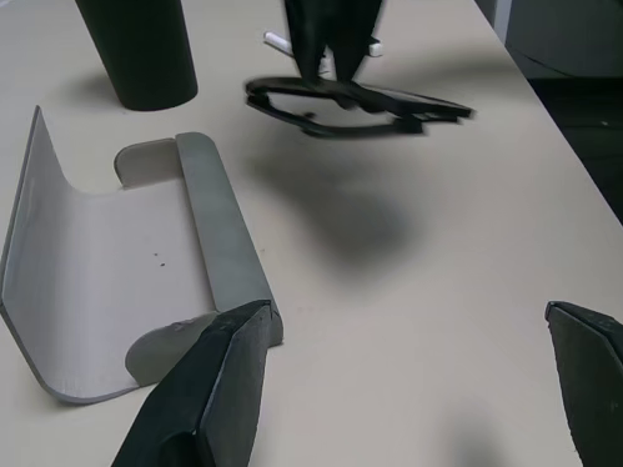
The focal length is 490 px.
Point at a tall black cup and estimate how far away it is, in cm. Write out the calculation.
Pixel: (139, 44)
Edge pixels: (99, 52), (186, 35)
Size in the image = √((186 − 99)² + (52 − 35)²) = 89 px
Physical size ≈ 6.1 cm
Distance from the camera = focal length × physical size ÷ size in the image = 490 × 6.1 ÷ 89 = 33.6 cm
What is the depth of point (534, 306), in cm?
20.8
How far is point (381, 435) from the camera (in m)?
0.167
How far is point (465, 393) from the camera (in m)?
0.178
